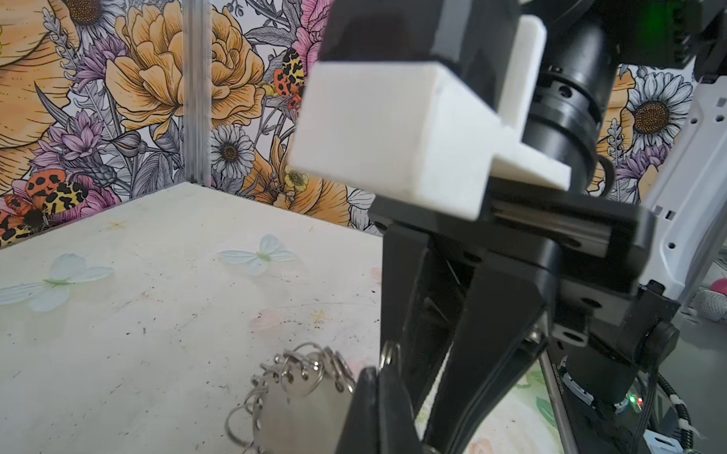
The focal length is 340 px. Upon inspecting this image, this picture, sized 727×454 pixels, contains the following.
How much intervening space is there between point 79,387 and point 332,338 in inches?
9.22

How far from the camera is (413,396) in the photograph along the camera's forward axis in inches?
5.17

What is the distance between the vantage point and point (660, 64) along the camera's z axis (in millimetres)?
149

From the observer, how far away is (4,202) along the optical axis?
1.620ft

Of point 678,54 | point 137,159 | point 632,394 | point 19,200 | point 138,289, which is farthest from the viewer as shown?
point 137,159

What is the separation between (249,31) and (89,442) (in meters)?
0.655

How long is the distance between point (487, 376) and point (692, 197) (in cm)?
34.0

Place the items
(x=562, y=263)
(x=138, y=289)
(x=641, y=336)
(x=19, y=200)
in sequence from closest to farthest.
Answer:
(x=562, y=263)
(x=641, y=336)
(x=138, y=289)
(x=19, y=200)

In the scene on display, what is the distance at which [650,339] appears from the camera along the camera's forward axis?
33.2 centimetres

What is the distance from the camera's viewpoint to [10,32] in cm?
43.7

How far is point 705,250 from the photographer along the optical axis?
309mm

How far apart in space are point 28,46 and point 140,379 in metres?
0.450

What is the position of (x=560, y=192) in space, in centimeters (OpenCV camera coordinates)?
(6.4, -1.1, 10.7)

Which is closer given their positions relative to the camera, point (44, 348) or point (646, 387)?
point (44, 348)

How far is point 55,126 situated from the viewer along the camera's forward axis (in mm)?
520

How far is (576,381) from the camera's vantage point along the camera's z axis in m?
0.385

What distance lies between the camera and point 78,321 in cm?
39.0

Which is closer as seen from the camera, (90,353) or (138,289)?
(90,353)

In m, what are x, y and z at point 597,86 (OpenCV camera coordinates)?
(0.105, -0.059, 0.142)

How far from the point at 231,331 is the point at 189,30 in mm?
594

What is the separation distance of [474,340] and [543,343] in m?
0.047

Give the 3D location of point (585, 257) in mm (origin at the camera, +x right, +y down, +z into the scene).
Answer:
(74, 9, 110)

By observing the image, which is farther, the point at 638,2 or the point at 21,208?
the point at 21,208
